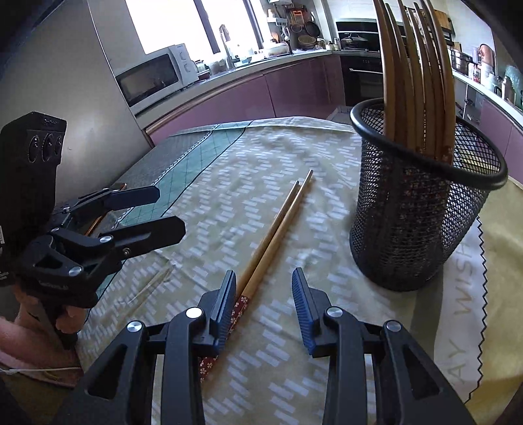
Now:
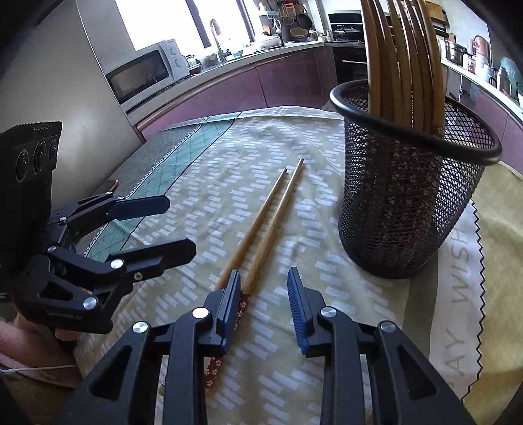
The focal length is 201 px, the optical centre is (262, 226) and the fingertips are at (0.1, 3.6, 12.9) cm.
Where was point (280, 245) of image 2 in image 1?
[292, 257]
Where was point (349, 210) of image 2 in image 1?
[361, 224]
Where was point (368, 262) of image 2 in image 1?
[378, 274]
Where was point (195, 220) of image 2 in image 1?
[207, 229]
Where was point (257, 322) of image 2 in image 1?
[268, 331]
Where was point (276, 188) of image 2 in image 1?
[289, 200]
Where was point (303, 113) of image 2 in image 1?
[313, 125]
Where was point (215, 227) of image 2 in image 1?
[228, 236]
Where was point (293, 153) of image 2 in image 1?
[304, 165]
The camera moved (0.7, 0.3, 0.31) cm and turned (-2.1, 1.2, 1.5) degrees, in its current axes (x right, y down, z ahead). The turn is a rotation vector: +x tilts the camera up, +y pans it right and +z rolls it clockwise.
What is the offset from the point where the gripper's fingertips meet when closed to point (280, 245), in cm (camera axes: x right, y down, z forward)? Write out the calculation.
Same point in image 1: (292, 257)
Lens distortion: small
With the camera's turn undone = (292, 257) rotated by (2.1, -1.2, -1.5) degrees = (288, 249)
Shift in x = 288 - 280 = 8 px, too small to triangulate
Estimated depth: about 14.7 cm
Right of the camera = (x - centre x) * depth / focal length = (280 - 262) * 14.7 / 201 = 1.3 cm
Down from the camera = (y - centre y) * depth / focal length = (245 - 226) * 14.7 / 201 = 1.4 cm
From the fingertips = (right, down, depth) - fingertips = (1.3, 1.4, 14.7) - (0.1, 3.6, 12.9) = (1.2, -2.2, 1.8) cm
Between the fingers? no
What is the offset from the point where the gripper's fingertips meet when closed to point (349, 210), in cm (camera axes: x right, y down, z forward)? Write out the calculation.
Same point in image 1: (361, 224)
Lens distortion: small
With the camera's turn undone = (361, 224) rotated by (2.1, -1.2, -1.5) degrees = (356, 214)
Shift in x = 356 - 349 = 7 px, too small to triangulate
Estimated depth: about 11.0 cm
Right of the camera: about 5.1 cm
Down from the camera: about -0.9 cm
From the fingertips = (right, down, depth) - fingertips = (5.1, -0.9, 11.0) - (0.1, 3.6, 12.9) = (5.0, -4.5, -1.9) cm
Between the fingers? no
